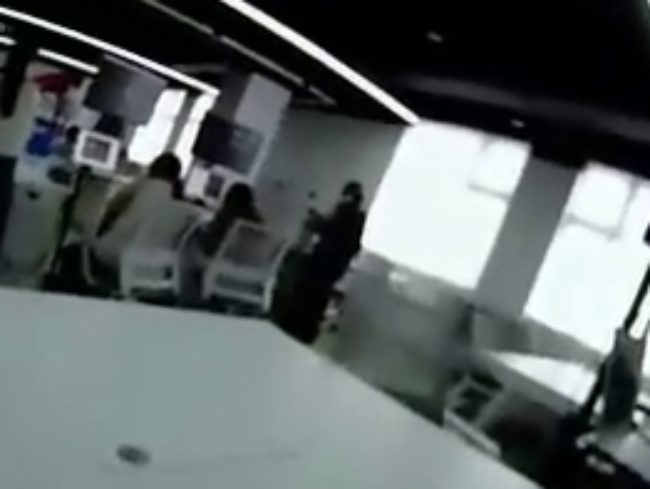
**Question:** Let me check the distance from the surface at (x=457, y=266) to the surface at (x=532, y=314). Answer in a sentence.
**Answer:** Between the surface at (x=457, y=266) and the surface at (x=532, y=314), the distance is 0.94 m.

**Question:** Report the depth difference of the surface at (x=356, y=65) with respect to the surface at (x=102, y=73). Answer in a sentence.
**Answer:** The difference in camera distance, the surface at (x=356, y=65) minus the surface at (x=102, y=73), is 2.22 m.

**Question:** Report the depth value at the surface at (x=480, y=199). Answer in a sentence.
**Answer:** The z-distance from the camera to the surface at (x=480, y=199) is 5.37 m.

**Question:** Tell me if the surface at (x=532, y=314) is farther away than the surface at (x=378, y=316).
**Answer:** yes

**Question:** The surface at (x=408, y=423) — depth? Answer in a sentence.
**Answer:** The distance from the camera to the surface at (x=408, y=423) is 1.00 m.

